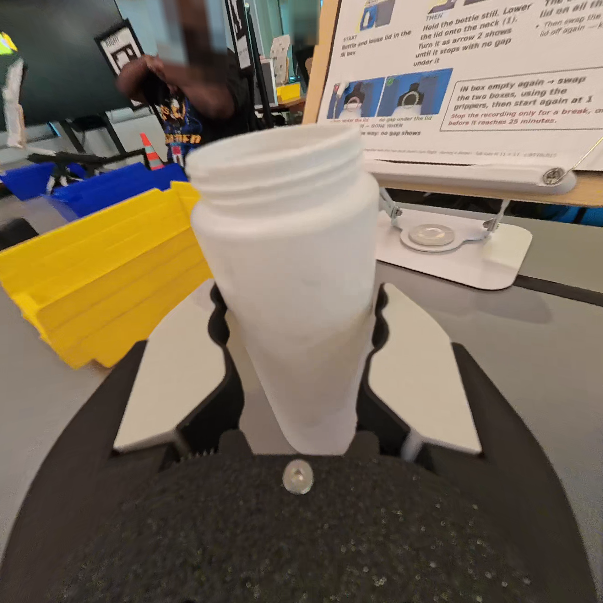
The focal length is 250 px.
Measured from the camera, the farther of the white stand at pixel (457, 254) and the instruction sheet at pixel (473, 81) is the white stand.
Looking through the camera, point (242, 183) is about 69 mm away.
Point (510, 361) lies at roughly 225 mm from the camera.
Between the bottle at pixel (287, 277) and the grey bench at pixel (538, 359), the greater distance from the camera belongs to the grey bench.
